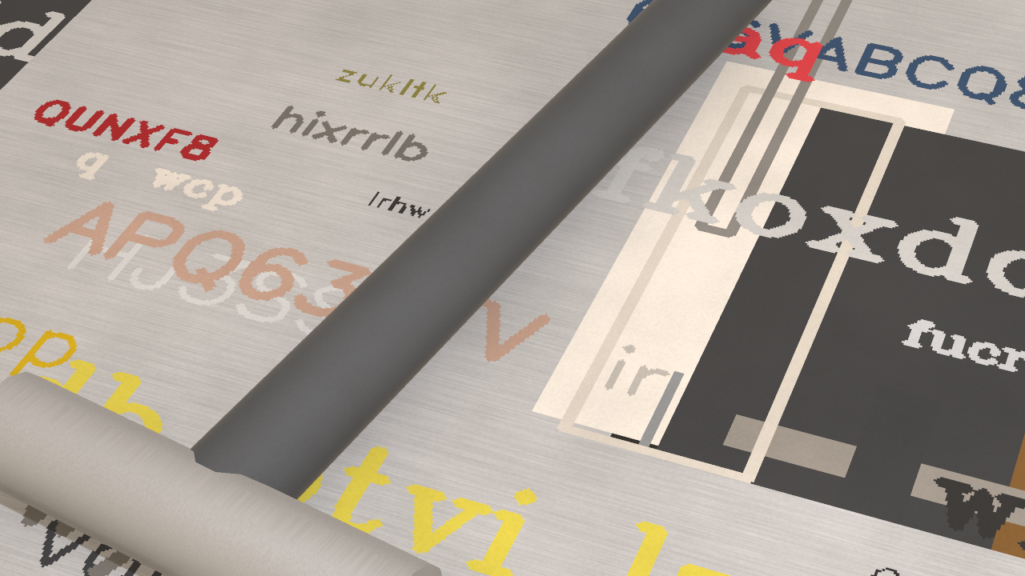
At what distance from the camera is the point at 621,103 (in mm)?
524

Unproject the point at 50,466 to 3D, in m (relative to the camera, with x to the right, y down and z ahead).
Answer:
(-0.100, 0.039, 0.427)

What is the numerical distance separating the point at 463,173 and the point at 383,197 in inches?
0.93

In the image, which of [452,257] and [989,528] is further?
[452,257]

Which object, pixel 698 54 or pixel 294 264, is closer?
pixel 294 264

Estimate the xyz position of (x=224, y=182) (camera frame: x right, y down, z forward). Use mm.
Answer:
(-78, -29, 537)

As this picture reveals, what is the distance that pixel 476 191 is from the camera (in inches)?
19.35

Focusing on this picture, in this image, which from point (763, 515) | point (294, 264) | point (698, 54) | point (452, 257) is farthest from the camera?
point (698, 54)

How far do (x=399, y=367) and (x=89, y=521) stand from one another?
0.079 meters

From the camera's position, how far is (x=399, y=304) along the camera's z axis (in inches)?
18.17

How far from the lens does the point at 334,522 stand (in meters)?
0.411

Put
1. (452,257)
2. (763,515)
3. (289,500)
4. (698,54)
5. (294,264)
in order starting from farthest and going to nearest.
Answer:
1. (698,54)
2. (294,264)
3. (452,257)
4. (763,515)
5. (289,500)

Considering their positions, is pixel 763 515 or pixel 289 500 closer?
pixel 289 500

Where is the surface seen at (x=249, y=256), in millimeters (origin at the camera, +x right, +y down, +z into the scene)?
(-68, -8, 513)

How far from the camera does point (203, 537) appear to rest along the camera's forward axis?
41.0cm

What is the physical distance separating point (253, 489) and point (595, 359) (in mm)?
103

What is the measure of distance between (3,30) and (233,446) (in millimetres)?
223

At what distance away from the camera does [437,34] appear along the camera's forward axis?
590 millimetres

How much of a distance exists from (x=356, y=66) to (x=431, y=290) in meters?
0.131

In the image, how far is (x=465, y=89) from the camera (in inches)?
22.37

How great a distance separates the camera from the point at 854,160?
540 millimetres

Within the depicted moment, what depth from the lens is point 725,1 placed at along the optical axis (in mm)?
562

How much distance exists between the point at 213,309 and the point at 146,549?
3.72 inches
